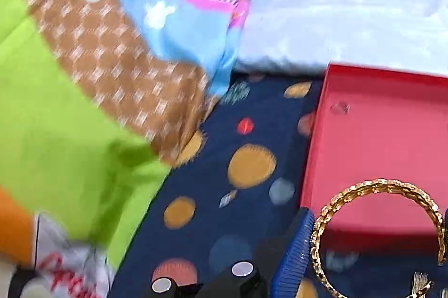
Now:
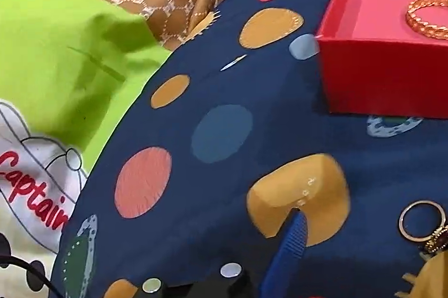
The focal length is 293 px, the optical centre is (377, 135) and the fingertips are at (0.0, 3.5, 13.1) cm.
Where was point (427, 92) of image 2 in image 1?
[362, 245]
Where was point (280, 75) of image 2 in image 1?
[264, 216]
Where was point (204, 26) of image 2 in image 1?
[194, 150]
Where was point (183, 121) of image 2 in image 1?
[198, 244]
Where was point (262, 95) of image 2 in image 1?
[254, 232]
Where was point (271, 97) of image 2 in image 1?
[261, 235]
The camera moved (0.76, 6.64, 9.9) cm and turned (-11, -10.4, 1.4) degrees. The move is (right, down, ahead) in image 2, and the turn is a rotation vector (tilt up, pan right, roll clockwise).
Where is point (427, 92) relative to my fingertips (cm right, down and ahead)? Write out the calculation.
Match in image 1: (362, 245)
Lens distortion: too large to triangulate
Depth: about 13.9 cm
Right of the camera = (x - centre x) * depth / focal length = (427 - 377) * 13.9 / 293 = 2.4 cm
Down from the camera = (y - centre y) * depth / focal length = (92 - 135) * 13.9 / 293 = -2.0 cm
From the fingertips = (right, down, depth) - fingertips = (2.4, -2.0, 13.9) - (0.0, 3.5, 13.1) = (2.4, -5.5, 0.8) cm
Between the fingers? no
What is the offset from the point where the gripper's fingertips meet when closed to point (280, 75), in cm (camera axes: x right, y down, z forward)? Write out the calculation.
Match in image 1: (264, 216)
Lens distortion: too large to triangulate
Depth: about 18.1 cm
Right of the camera: about -6.4 cm
Down from the camera: about -3.9 cm
From the fingertips = (right, down, depth) - fingertips = (-6.4, -3.9, 18.1) - (0.0, 3.5, 13.1) = (-6.4, -7.4, 5.0) cm
Between the fingers? no
